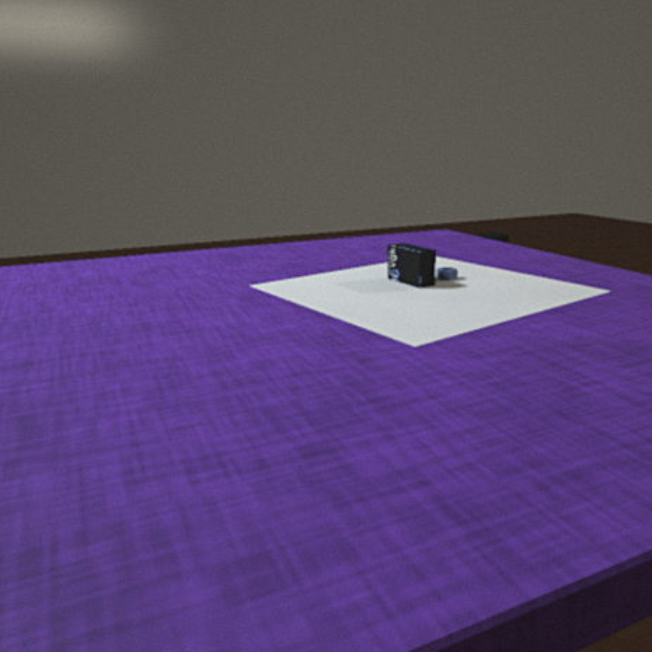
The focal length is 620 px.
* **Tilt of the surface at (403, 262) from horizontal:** 90°
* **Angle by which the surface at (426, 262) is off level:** 90°
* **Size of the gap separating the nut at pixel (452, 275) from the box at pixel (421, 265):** 2cm
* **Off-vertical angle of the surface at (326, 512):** 90°
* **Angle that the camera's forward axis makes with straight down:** 73°
